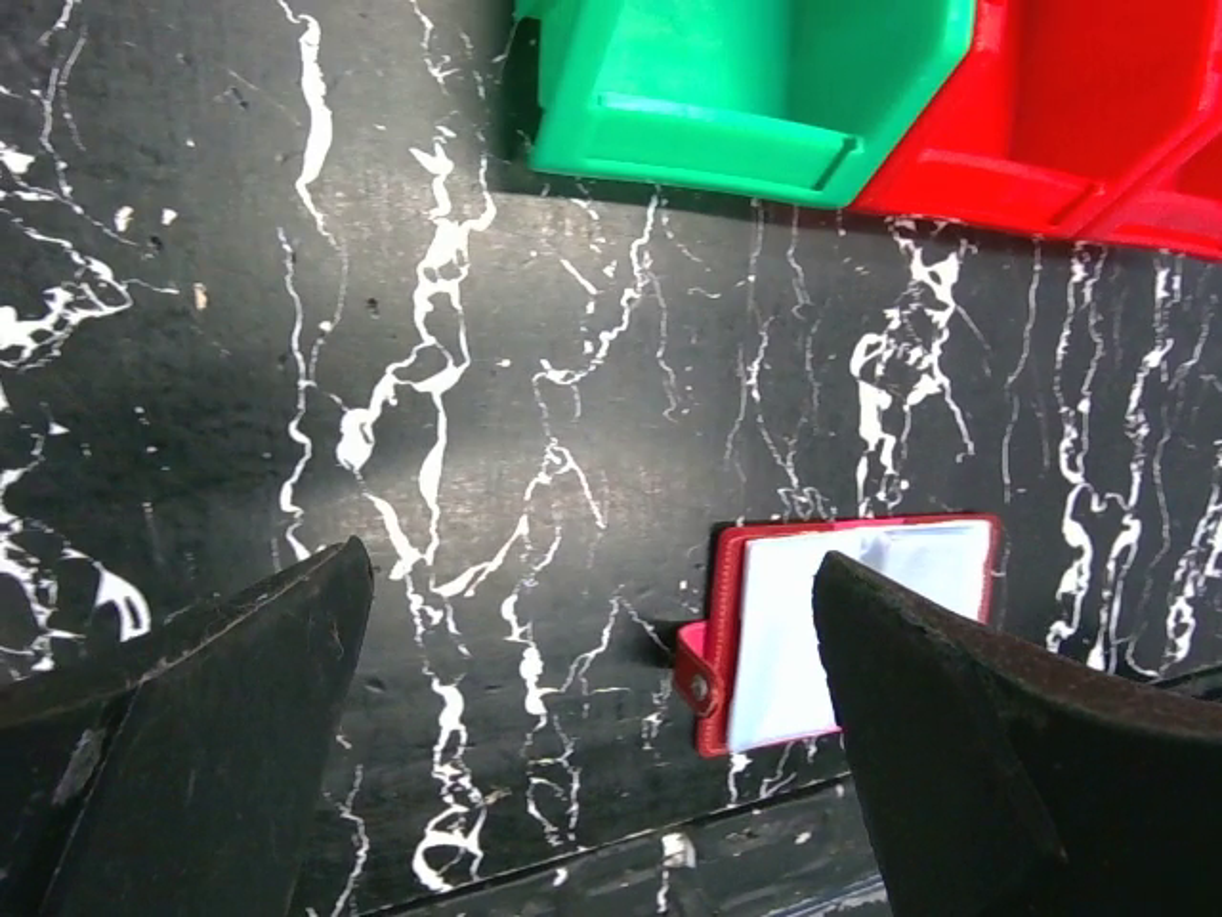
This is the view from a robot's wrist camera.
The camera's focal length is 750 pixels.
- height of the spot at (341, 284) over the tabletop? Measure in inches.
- about 0.0 inches
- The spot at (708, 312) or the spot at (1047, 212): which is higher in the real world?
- the spot at (1047, 212)
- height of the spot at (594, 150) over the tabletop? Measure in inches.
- about 1.5 inches
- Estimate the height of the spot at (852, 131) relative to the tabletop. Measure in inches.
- about 1.7 inches
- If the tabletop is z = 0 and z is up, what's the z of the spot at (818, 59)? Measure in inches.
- about 0.8 inches
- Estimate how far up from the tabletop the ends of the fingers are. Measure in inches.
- about 5.0 inches
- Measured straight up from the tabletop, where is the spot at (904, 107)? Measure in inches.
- about 2.5 inches
